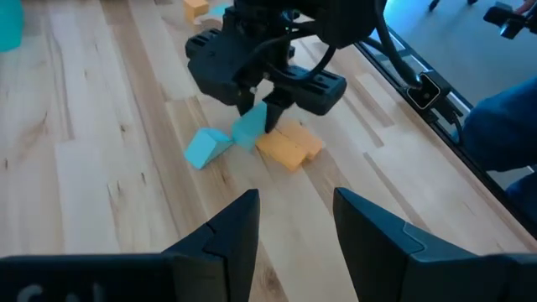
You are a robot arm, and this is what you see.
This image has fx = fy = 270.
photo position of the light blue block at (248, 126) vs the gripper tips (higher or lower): higher
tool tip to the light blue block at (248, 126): 235 millimetres
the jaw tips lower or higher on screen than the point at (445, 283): higher
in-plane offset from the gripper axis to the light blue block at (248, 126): left by 39 millimetres / down by 27 millimetres
